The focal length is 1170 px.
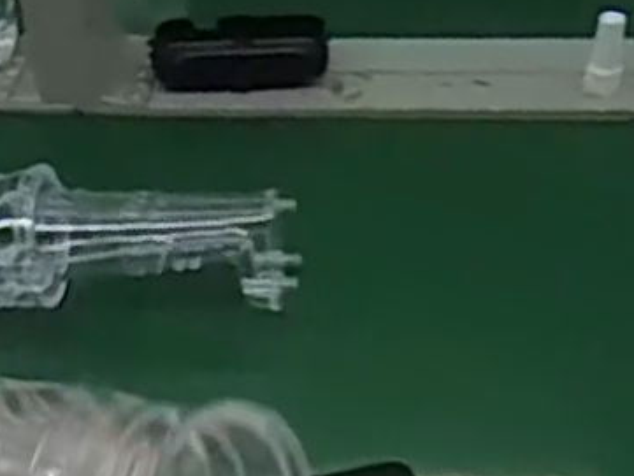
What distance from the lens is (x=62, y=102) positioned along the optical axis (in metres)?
0.73

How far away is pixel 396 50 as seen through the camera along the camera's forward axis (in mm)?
735

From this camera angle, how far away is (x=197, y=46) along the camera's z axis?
2.439ft

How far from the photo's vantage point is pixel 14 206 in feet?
1.82

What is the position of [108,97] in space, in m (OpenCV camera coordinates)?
(-0.129, -0.087, 0.724)

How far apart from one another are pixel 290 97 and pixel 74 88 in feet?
0.43

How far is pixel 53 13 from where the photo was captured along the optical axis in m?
0.69

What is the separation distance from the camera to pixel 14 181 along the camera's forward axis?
0.57 meters

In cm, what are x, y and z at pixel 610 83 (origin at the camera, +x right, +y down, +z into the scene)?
(17.5, -9.2, 72.3)

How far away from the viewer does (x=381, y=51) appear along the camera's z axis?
2.417 feet

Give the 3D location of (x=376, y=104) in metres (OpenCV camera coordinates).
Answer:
(0.036, -0.082, 0.737)

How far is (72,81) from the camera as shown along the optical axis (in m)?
0.71

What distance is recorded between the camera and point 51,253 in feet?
1.86
